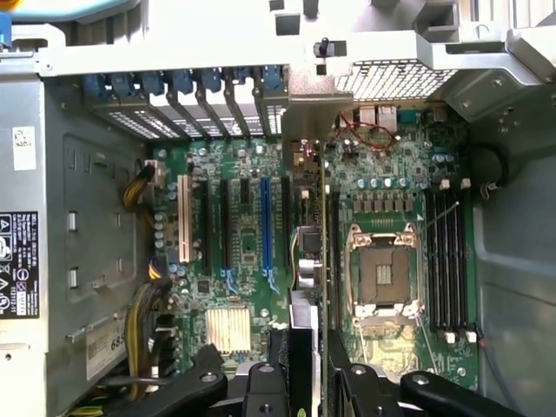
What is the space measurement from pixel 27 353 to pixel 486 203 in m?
0.38

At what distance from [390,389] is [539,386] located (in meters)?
0.25

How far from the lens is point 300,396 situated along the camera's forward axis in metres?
0.11

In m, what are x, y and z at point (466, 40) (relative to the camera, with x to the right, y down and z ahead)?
(0.118, -0.107, 0.211)

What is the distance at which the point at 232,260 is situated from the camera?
1.145 ft

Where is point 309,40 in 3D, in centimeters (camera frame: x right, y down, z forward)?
(1.9, -10.1, 19.9)

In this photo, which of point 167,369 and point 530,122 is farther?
point 167,369

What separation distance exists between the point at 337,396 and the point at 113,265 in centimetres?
24.2

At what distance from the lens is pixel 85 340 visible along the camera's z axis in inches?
9.56

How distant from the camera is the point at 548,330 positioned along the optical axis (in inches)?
9.71

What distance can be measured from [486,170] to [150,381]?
0.35 meters

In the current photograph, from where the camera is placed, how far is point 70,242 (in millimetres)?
228

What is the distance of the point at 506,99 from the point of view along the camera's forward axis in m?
0.24

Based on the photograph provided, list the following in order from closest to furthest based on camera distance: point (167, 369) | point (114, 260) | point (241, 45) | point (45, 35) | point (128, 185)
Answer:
point (241, 45), point (45, 35), point (114, 260), point (128, 185), point (167, 369)

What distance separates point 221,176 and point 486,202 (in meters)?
0.26

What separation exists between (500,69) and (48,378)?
33.9 centimetres

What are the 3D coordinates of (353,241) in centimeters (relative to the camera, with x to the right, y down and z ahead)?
(7.6, 2.9, 34.5)

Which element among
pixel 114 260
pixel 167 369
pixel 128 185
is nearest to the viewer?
pixel 114 260

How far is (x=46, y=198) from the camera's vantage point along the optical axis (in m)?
0.21

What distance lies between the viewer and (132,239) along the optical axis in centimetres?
32.1

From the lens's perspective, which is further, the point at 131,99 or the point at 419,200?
the point at 419,200

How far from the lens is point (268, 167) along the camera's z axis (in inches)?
13.85

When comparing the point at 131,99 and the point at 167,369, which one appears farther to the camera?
the point at 167,369
